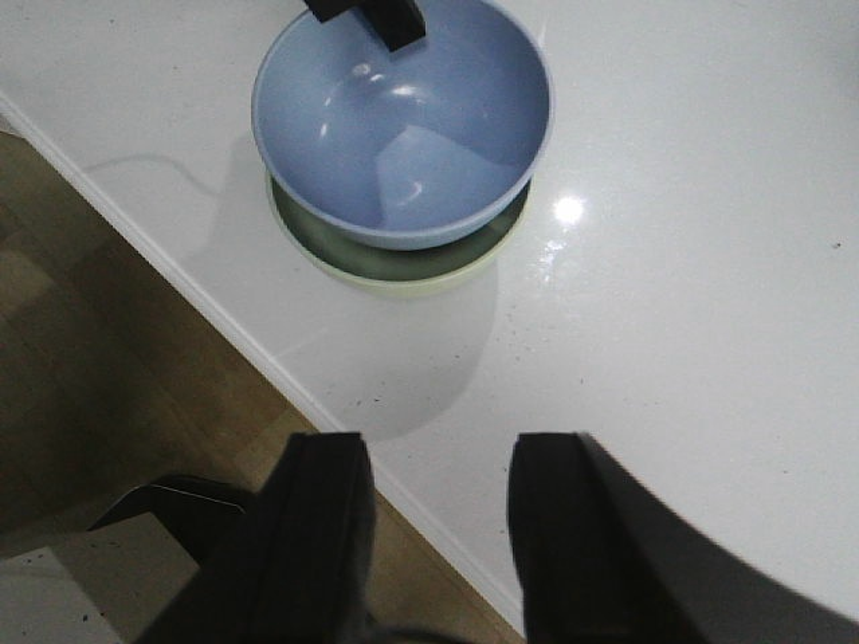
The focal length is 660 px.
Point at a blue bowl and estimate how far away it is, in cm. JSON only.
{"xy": [407, 146], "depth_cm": 37.4}
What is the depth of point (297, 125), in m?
0.336
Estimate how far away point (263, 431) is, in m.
1.133
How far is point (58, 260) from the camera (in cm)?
126.1
